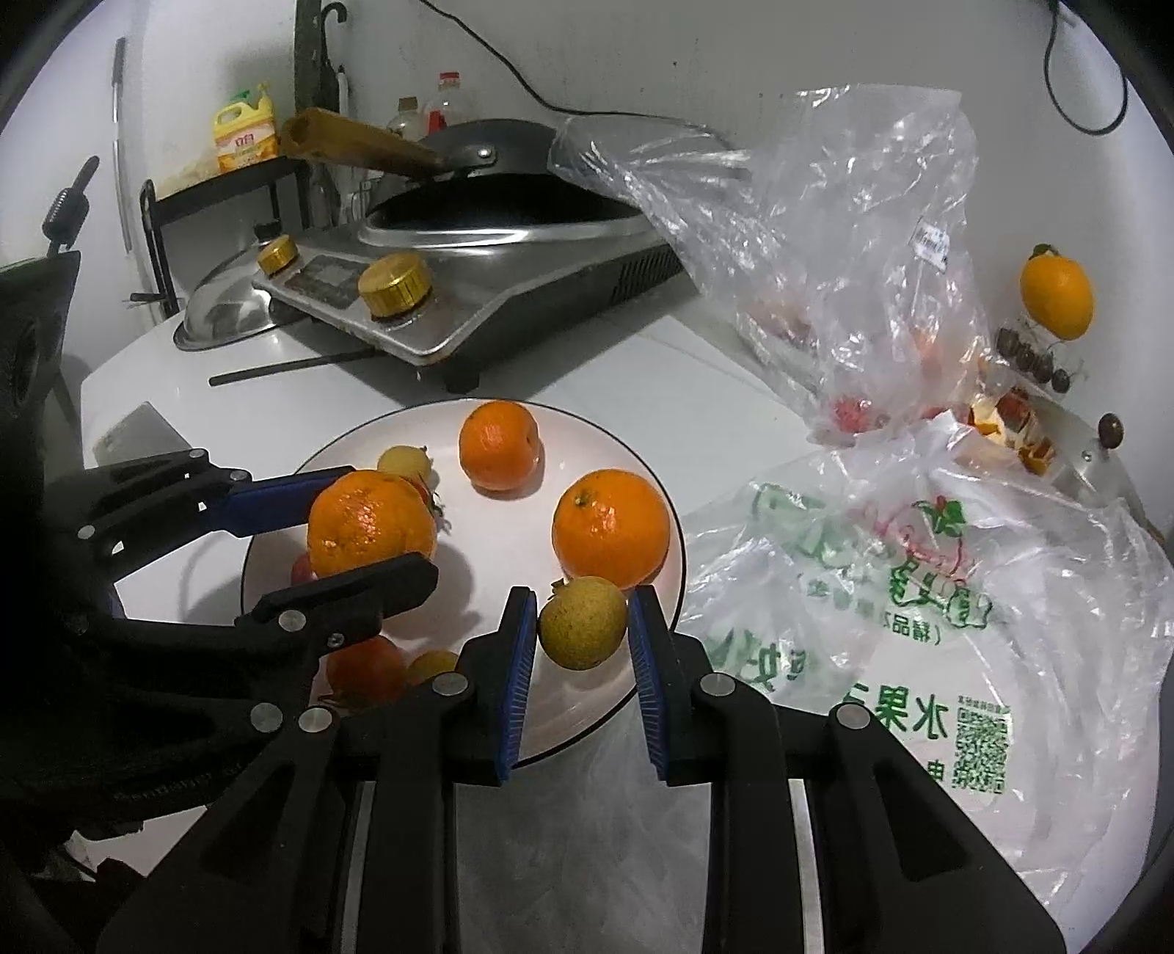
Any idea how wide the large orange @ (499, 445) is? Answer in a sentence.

The large orange @ (499, 445) is roughly 3.6cm across.

